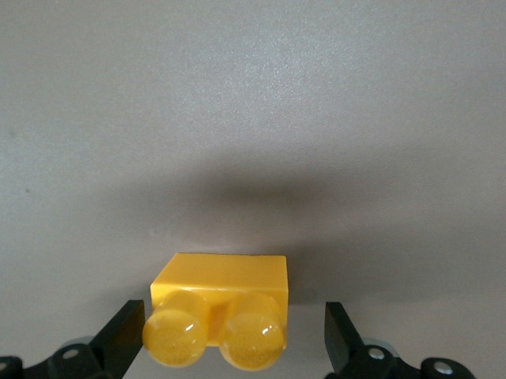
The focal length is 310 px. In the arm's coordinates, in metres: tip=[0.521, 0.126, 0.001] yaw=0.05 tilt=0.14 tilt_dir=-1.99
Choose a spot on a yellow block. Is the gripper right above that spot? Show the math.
Yellow block: pixel (224, 300)
Where the gripper would land: (238, 298)
Offset right in the picture ~ -0.001 m
Offset up in the picture ~ 0.022 m
Picture right, in the arm's axes = (cos(yaw), sin(yaw)) = (cos(0.05), sin(0.05)) = (0.999, 0.050)
Picture up, in the arm's axes = (-sin(yaw), cos(yaw)) = (-0.050, 0.999)
Move = offset right * picture right + offset up * picture up = -0.001 * (0.999, 0.050) + 0.022 * (-0.050, 0.999) = (-0.002, 0.022) m
Target = tip + move = (0.521, 0.126) + (-0.002, 0.022) = (0.519, 0.148) m
Distance to move = sqrt((-0.002)**2 + 0.022**2) = 0.022 m
Lined up (within 0.02 m)? 0.022 >= 0.02, so no
